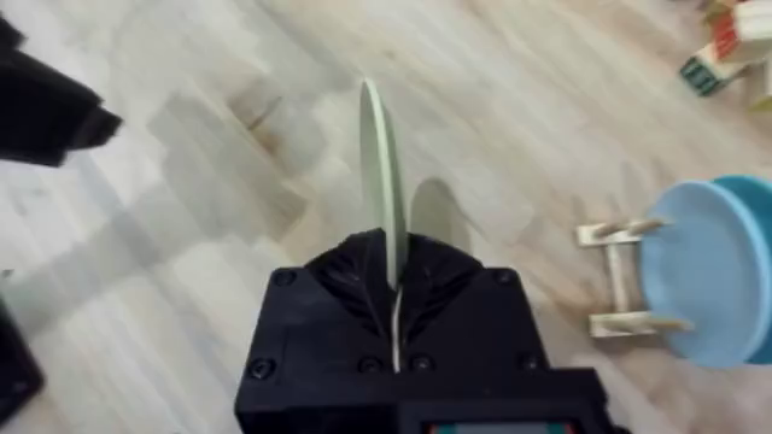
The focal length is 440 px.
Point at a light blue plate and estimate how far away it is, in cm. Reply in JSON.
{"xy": [708, 271], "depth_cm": 26.9}
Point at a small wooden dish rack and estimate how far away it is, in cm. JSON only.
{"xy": [618, 280], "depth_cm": 33.4}
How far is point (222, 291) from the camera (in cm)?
39.3
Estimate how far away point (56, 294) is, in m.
0.419
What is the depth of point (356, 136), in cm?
40.1
